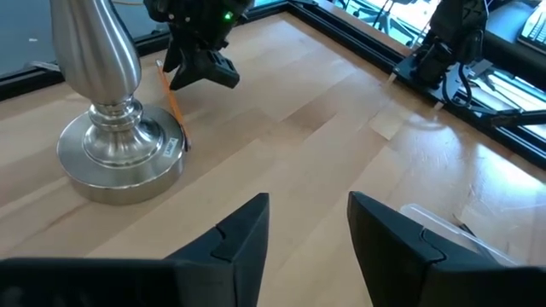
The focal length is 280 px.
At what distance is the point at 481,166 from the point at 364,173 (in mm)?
238

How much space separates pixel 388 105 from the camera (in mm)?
523

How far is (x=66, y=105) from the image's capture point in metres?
0.36

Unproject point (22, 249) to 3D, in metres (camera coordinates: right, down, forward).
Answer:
(-0.228, 0.084, 0.247)

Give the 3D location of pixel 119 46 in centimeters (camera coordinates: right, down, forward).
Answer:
(-11.8, -8.3, 20.7)

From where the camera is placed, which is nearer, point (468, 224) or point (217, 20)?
point (217, 20)

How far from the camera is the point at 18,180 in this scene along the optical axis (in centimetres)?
28.3

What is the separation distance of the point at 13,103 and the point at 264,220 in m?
0.41

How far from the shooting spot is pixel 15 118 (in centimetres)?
32.6

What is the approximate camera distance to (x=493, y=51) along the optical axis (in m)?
0.71

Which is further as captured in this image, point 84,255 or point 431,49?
point 431,49

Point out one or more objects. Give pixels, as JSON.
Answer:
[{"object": "pencil", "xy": [173, 107]}]

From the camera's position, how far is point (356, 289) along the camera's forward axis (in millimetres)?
292

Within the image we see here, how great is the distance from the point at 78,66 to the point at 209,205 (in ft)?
0.59

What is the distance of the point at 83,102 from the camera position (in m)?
0.36

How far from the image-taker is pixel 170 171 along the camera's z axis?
0.30 metres

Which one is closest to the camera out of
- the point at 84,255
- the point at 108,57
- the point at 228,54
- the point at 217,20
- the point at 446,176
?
the point at 108,57

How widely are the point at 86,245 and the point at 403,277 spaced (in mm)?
292
